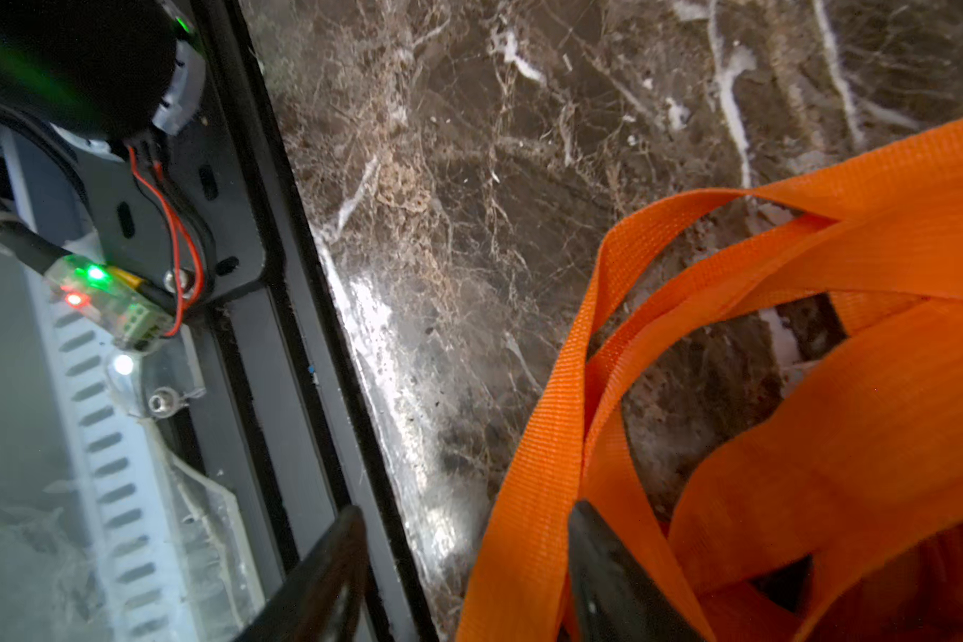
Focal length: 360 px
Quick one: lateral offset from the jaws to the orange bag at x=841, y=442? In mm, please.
Right 118 millimeters.
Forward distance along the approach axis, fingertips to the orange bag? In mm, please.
24 millimeters.
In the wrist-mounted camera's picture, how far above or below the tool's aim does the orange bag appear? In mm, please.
Up 4 millimeters.
